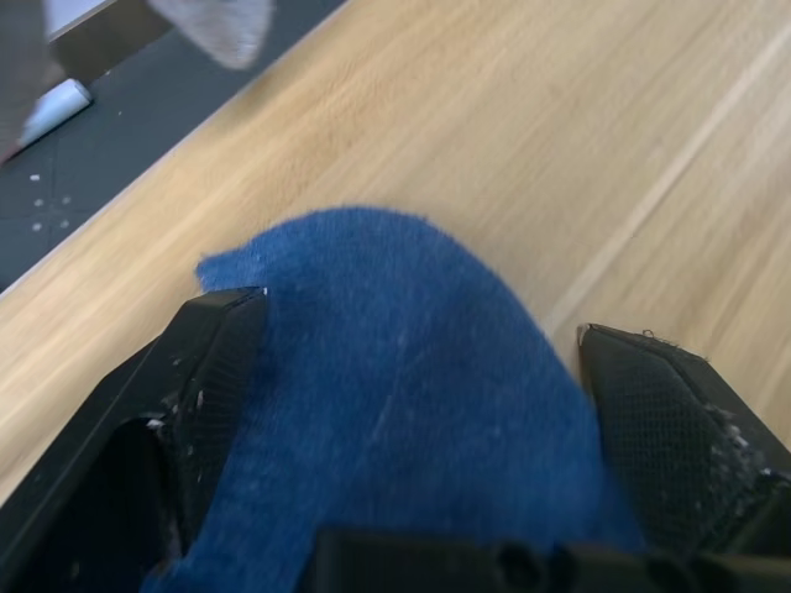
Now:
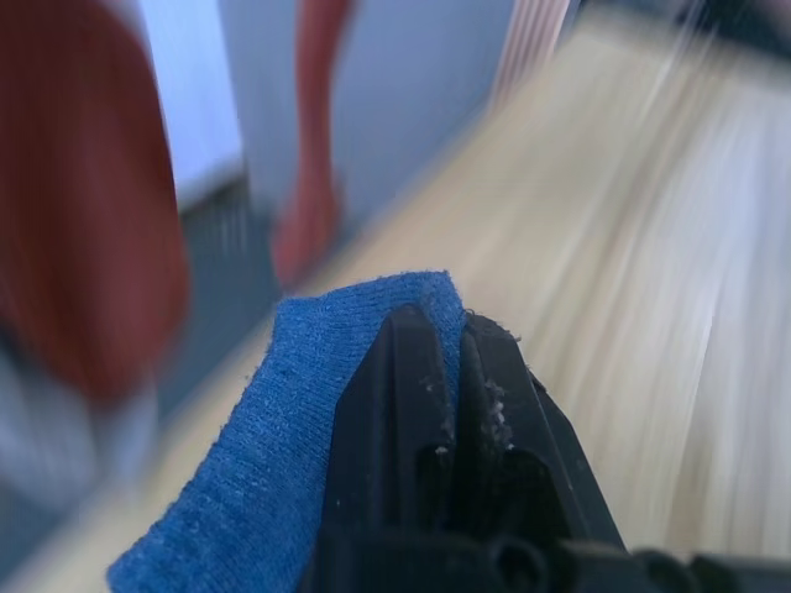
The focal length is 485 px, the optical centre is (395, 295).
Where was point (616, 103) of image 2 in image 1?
out of view
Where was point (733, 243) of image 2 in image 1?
out of view
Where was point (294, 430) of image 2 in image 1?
moved
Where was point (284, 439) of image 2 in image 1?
moved
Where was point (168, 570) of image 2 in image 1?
on the gripper
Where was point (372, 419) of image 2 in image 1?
on the gripper
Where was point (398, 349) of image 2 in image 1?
on the gripper
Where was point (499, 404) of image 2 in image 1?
on the gripper
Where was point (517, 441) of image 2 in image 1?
on the gripper
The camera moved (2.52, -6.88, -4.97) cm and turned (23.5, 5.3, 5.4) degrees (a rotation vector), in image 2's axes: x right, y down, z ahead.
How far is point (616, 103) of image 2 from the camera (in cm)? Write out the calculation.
In image 1: out of view, so can't triangulate
Depth by eye ≈ 39.5 cm
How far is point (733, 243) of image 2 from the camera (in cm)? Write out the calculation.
In image 1: out of view, so can't triangulate
Depth by eye ≈ 28.4 cm
